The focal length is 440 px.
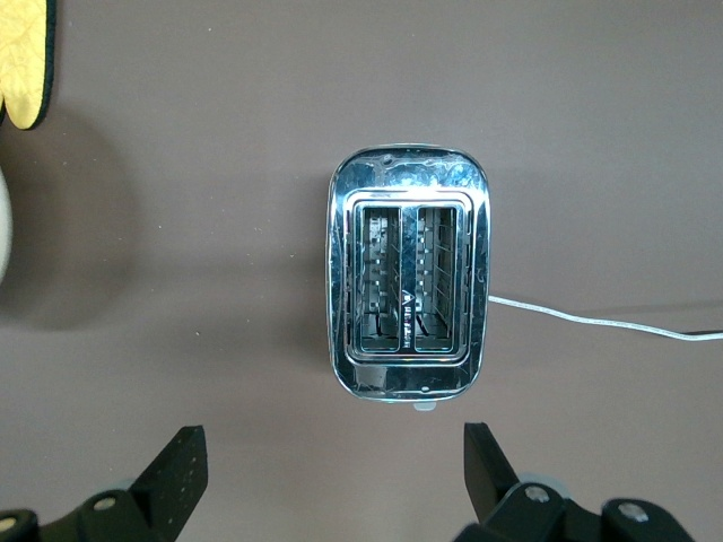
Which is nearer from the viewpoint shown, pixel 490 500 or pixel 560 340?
pixel 490 500

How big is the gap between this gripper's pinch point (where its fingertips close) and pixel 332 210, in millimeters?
271

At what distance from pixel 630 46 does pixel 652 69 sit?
4.0 centimetres

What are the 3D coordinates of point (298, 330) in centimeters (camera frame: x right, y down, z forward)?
(-9.0, 8.0, 60.6)

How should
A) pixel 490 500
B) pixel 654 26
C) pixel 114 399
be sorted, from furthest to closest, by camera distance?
pixel 114 399
pixel 654 26
pixel 490 500

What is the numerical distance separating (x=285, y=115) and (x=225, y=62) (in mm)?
101

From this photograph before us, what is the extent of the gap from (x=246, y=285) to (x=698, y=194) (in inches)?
24.31

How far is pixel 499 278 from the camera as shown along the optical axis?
23.36 inches

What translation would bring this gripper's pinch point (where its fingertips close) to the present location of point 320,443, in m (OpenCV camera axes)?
(-0.052, 0.186, 0.465)

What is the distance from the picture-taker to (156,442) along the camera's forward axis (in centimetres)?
63.1

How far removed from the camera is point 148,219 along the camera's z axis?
58.7 centimetres

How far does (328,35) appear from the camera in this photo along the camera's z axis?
0.553 m

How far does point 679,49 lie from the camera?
551 mm

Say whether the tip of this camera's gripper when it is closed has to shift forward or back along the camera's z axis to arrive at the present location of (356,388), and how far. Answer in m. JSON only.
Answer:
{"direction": "forward", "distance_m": 0.266}

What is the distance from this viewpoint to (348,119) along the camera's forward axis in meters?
0.567

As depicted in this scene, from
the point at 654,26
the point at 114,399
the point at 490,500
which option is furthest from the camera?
the point at 114,399

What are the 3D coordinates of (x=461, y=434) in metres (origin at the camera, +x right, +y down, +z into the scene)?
(0.140, 0.232, 0.626)

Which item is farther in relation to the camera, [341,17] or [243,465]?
[243,465]

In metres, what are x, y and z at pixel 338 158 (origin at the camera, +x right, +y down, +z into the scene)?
(-0.034, -0.150, 0.574)

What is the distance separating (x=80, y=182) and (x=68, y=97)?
0.358 ft

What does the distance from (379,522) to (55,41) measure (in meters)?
0.794

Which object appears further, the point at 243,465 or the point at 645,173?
the point at 243,465

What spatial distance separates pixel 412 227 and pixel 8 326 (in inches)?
23.28

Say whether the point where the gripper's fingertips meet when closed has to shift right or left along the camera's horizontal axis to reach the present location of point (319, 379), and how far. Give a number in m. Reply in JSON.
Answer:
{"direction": "left", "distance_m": 0.053}

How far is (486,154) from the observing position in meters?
0.571

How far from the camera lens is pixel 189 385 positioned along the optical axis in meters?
0.619

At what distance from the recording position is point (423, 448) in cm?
62.9
